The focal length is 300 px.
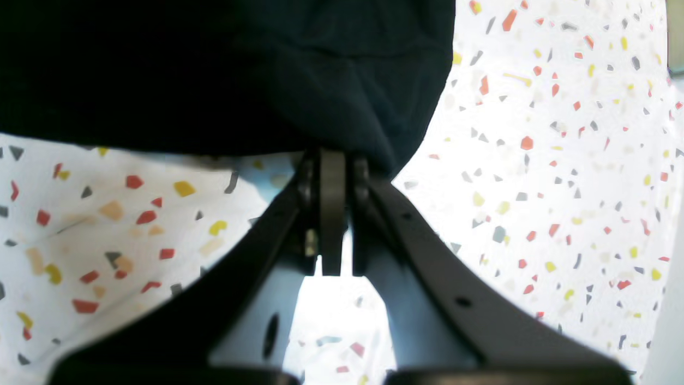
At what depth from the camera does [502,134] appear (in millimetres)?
253

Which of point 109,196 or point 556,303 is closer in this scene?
point 109,196

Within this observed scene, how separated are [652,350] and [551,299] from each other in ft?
0.48

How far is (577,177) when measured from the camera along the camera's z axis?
27.2 cm

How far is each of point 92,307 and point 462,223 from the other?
0.879 ft

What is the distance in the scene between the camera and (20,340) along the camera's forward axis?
177mm

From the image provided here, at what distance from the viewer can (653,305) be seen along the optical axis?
0.30m

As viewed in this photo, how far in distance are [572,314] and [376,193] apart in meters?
0.29

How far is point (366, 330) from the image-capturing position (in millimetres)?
228

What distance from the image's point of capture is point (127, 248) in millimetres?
191

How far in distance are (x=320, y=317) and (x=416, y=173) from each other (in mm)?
132

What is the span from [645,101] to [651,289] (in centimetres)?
18.6

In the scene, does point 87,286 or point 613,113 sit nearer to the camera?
point 87,286

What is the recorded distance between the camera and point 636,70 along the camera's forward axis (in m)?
0.28

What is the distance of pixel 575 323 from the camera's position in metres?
0.27

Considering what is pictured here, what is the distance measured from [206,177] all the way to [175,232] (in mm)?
42

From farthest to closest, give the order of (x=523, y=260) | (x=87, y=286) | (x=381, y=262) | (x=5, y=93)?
(x=523, y=260), (x=87, y=286), (x=5, y=93), (x=381, y=262)

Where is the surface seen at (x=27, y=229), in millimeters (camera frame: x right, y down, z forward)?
(-192, 22, 178)

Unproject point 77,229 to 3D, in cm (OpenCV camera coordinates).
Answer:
(-16.6, 2.3, 18.4)

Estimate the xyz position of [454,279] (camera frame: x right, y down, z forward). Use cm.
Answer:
(2.3, 1.8, 6.2)

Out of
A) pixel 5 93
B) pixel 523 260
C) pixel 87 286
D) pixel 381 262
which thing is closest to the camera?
pixel 381 262

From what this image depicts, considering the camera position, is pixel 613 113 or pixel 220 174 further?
pixel 613 113

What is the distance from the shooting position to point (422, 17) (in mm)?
210
